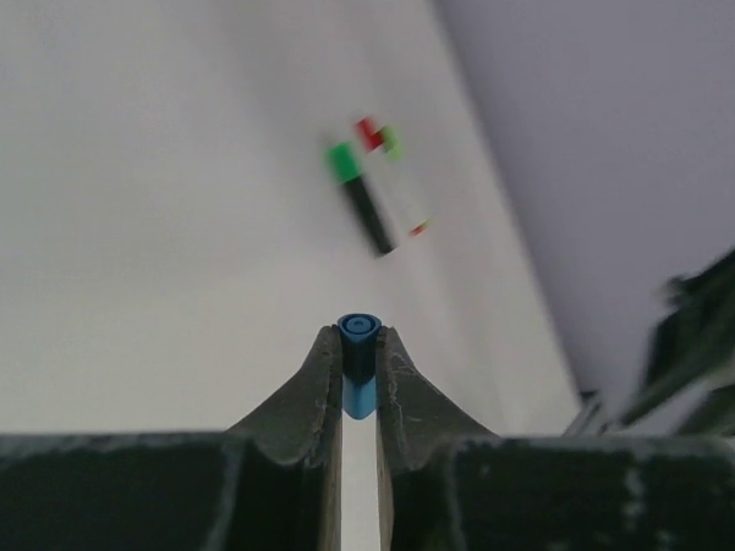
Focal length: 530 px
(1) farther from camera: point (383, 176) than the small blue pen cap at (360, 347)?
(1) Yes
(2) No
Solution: (1) Yes
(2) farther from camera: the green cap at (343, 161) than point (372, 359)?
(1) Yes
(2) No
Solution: (1) Yes
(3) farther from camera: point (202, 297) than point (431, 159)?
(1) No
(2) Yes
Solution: (1) No
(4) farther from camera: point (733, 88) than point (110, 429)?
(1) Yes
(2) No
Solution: (1) Yes
